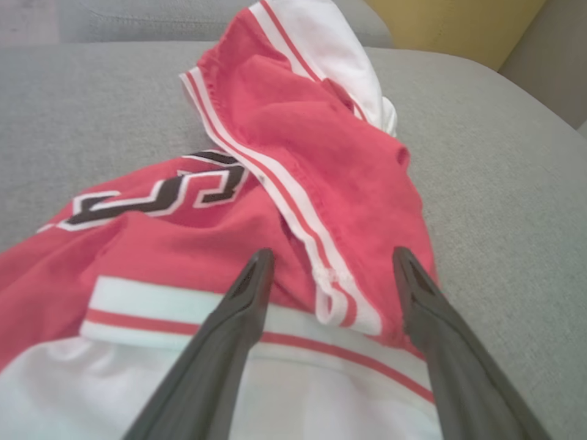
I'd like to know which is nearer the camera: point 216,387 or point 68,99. Point 216,387.
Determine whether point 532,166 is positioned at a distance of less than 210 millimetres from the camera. No.
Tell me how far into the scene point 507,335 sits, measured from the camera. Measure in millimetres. 163 millimetres.
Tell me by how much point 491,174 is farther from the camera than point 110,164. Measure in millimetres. 76 millimetres.
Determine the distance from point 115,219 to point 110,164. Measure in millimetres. 72 millimetres.
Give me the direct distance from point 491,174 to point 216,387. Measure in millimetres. 290 millimetres.
